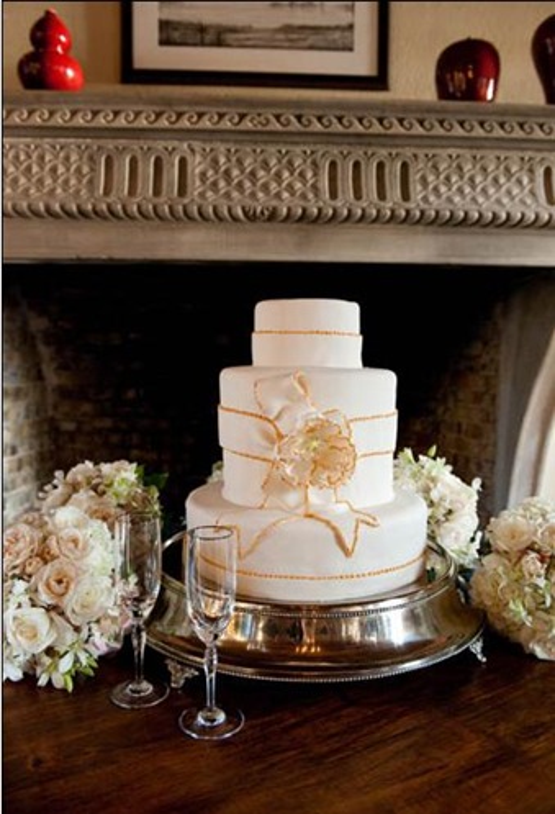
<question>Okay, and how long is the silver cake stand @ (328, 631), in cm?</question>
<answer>39 cm</answer>
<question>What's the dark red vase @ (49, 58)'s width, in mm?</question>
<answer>99 mm</answer>
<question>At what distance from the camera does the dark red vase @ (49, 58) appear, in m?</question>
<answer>1.97 m</answer>
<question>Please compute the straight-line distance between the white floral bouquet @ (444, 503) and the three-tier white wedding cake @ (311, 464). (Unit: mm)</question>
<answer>325 mm</answer>
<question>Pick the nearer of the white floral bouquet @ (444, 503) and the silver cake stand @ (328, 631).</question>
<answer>the silver cake stand</answer>
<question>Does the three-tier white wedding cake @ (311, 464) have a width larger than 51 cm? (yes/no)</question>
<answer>no</answer>
